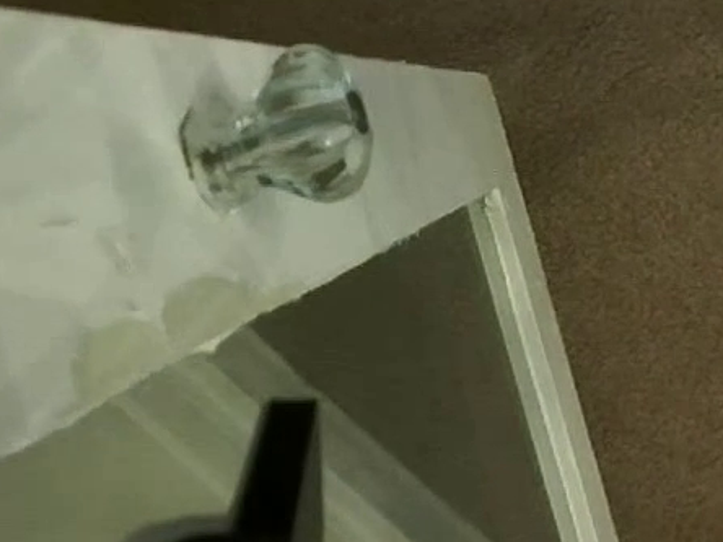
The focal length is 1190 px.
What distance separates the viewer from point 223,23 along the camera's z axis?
2.580ft

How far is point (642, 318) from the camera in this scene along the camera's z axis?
75.3cm

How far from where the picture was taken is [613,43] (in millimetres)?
734

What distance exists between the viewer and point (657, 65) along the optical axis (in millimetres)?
729

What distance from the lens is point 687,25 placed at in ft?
2.368

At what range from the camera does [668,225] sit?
74.1 centimetres

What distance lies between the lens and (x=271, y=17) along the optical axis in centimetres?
77.9

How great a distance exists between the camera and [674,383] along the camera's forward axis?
75.4cm

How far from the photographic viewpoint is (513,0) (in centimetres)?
74.4
